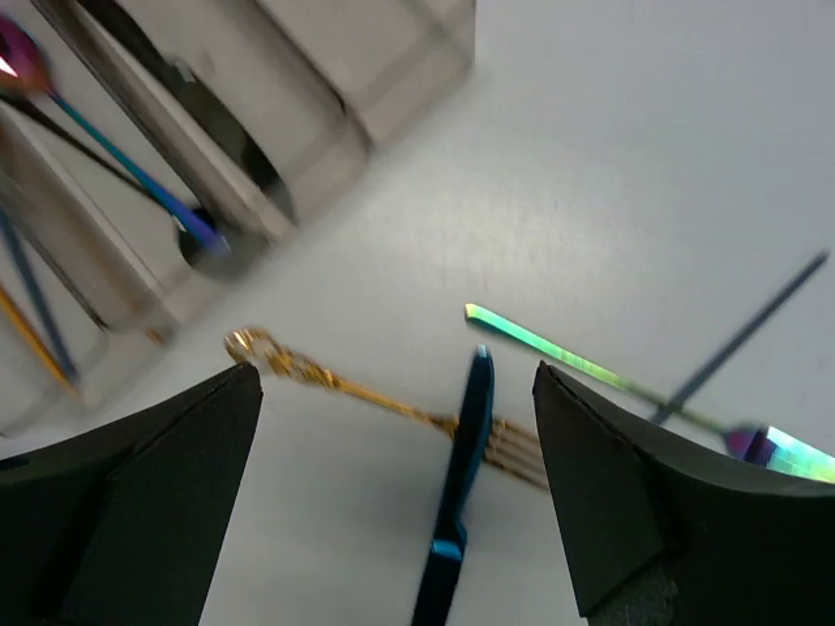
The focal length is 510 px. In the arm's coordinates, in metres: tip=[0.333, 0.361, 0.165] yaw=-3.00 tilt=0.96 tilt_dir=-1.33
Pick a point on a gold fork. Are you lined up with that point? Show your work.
Gold fork: at (512, 450)
Going straight down, the gripper lands at: (441, 367)
Gap right in the picture ≈ 0.039 m
Gap up in the picture ≈ -0.045 m
Picture right, in the arm's axes = (cos(yaw), sin(yaw)) = (cos(-3.00), sin(-3.00)) = (-0.990, -0.141)
Picture up, in the arm's axes = (-sin(yaw), cos(yaw)) = (0.141, -0.990)
Move = gap right × picture right + gap up × picture up = 0.039 × (-0.990, -0.141) + (-0.045) × (0.141, -0.990) = (-0.045, 0.039) m
Goal = tip + move = (0.333, 0.361) + (-0.045, 0.039) = (0.288, 0.400) m
Distance to move = √((-0.045)² + 0.039²) = 0.060 m
Lined up (within 0.02 m)? 0.060 ≥ 0.02, so no
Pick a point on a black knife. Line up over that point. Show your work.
Black knife: at (175, 77)
Going straight down, the gripper lands at: (441, 367)
Gap right in the picture ≈ -0.155 m
Gap up in the picture ≈ 0.169 m
Picture right, in the arm's axes = (cos(yaw), sin(yaw)) = (cos(-3.00), sin(-3.00)) = (-0.990, -0.141)
Picture up, in the arm's axes = (-sin(yaw), cos(yaw)) = (0.141, -0.990)
Move = gap right × picture right + gap up × picture up = -0.155 × (-0.990, -0.141) + 0.169 × (0.141, -0.990) = (0.177, -0.145) m
Goal = tip + move = (0.333, 0.361) + (0.177, -0.145) = (0.510, 0.216) m
Distance to move = √(0.177² + (-0.145)²) = 0.229 m
Lined up before the move (within 0.02 m)? 0.229 ≥ 0.02, so no
